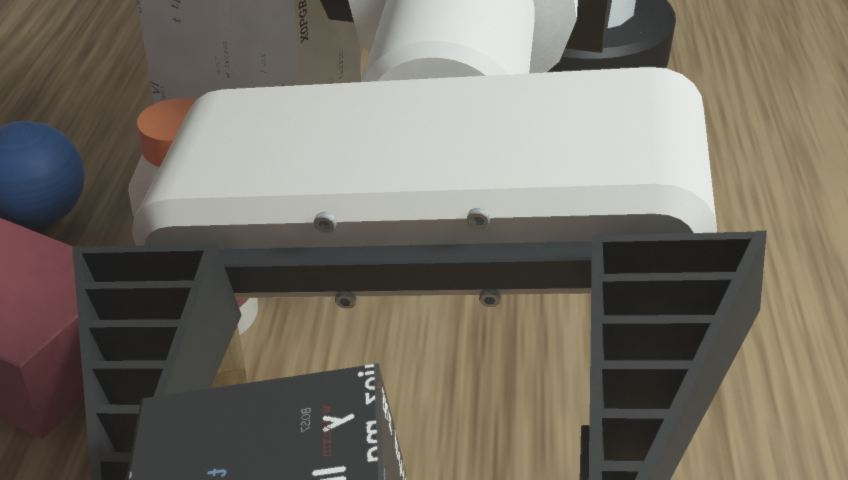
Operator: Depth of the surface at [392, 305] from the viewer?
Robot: 0.479 m
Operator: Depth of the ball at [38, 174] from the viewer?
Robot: 0.485 m
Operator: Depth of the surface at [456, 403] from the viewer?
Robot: 0.434 m
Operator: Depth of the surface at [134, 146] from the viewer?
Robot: 0.572 m
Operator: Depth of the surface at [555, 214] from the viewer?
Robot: 0.226 m
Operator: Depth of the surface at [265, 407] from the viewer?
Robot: 0.188 m
